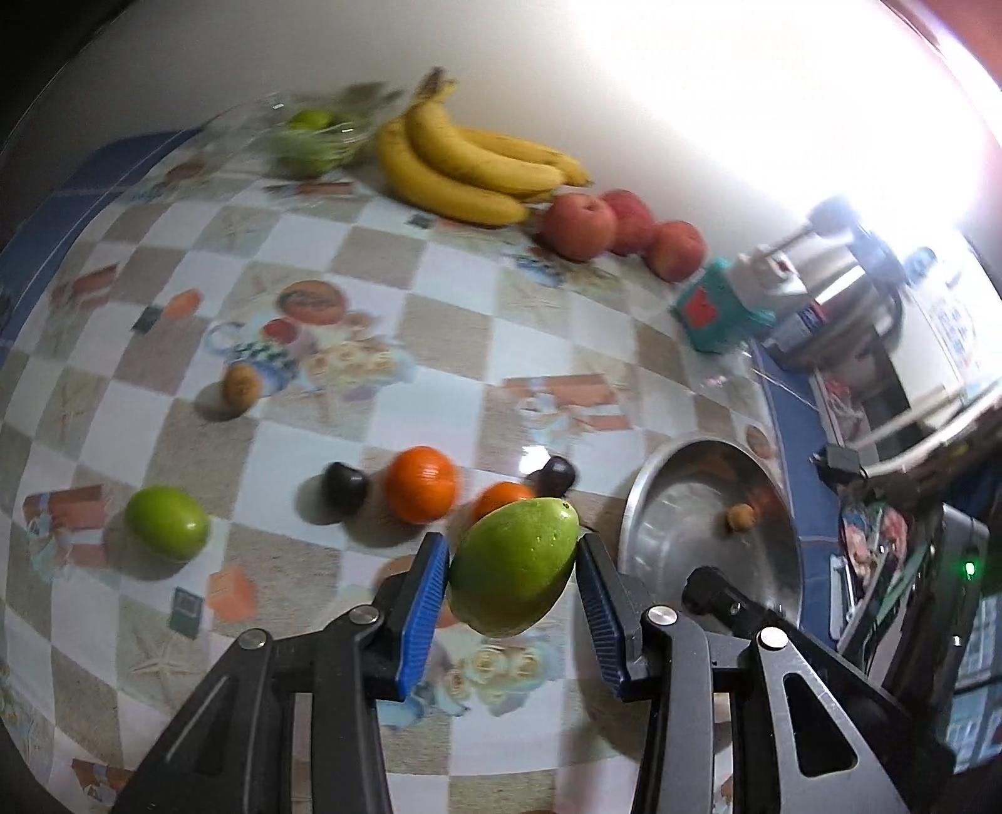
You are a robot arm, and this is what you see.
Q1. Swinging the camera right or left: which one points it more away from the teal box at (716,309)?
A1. left

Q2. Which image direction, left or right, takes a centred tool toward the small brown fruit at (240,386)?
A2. left

